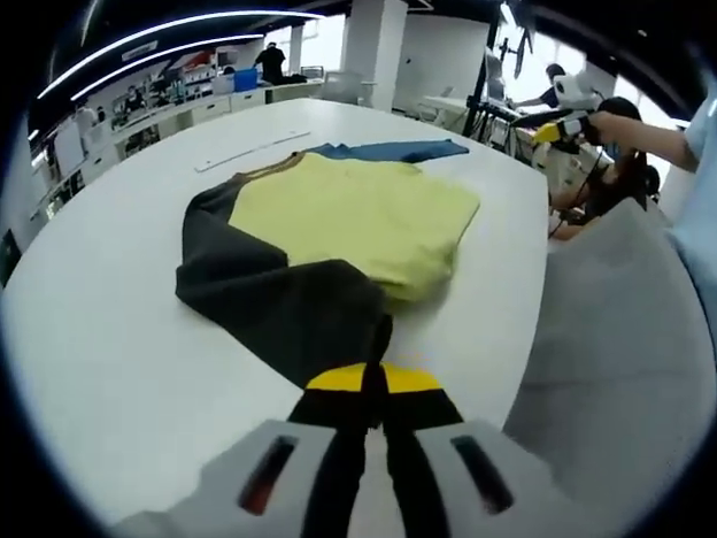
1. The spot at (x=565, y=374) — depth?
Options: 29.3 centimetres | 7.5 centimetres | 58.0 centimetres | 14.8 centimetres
14.8 centimetres
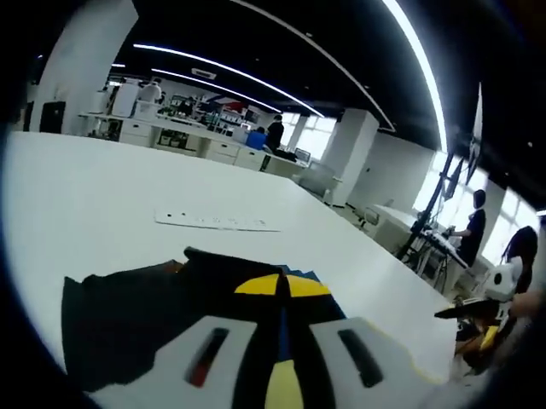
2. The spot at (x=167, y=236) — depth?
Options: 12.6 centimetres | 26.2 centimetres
26.2 centimetres
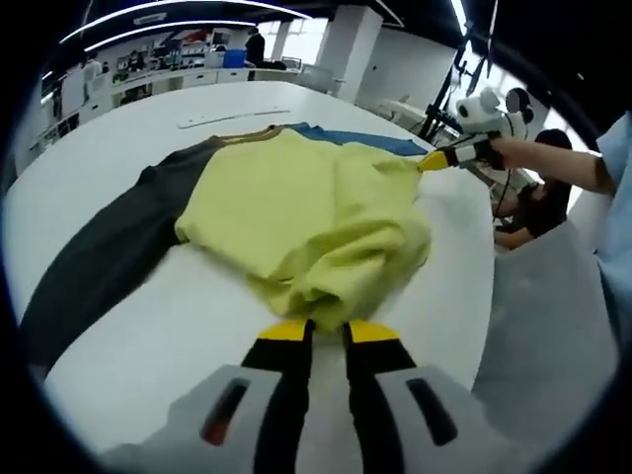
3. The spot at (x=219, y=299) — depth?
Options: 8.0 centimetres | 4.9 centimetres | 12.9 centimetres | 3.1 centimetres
12.9 centimetres
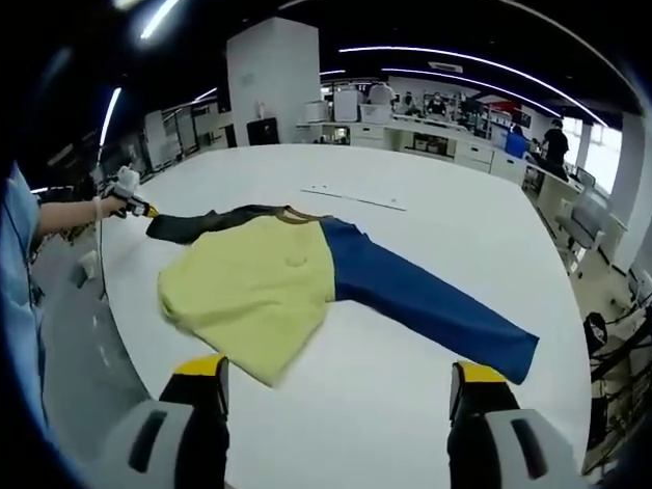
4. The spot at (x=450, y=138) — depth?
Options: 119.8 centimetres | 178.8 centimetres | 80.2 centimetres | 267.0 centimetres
178.8 centimetres
